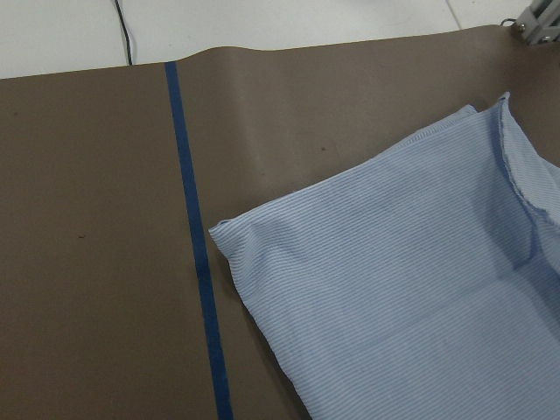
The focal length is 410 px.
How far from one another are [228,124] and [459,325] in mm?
255

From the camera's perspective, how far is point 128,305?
300 millimetres

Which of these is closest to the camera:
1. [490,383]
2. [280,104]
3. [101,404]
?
[101,404]

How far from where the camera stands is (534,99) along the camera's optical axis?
0.414m

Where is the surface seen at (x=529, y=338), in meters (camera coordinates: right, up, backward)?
(0.196, -0.099, -0.318)

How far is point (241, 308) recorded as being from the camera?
30.8 centimetres

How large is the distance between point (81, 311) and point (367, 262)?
0.219m

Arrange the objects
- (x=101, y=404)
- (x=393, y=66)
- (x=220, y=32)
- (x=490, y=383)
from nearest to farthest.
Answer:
(x=101, y=404)
(x=490, y=383)
(x=393, y=66)
(x=220, y=32)

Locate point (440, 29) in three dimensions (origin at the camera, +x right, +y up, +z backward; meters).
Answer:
(0.226, 0.258, -0.572)

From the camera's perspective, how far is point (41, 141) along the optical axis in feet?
1.124

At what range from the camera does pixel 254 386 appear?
28.8 cm

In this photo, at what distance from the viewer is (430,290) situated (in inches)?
12.74

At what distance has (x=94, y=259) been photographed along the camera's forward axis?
31.1 cm

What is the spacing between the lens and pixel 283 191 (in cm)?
34.8

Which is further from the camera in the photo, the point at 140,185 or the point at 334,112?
the point at 334,112

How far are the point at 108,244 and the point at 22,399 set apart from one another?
117 mm

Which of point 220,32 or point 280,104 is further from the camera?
point 220,32

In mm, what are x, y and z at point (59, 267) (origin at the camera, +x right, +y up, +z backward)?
(-167, -41, -306)

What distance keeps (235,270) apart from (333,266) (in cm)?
7.8

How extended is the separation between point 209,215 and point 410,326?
180 mm

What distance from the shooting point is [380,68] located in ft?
1.342

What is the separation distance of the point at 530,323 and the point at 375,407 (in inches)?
5.71

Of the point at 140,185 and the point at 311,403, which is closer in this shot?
the point at 311,403
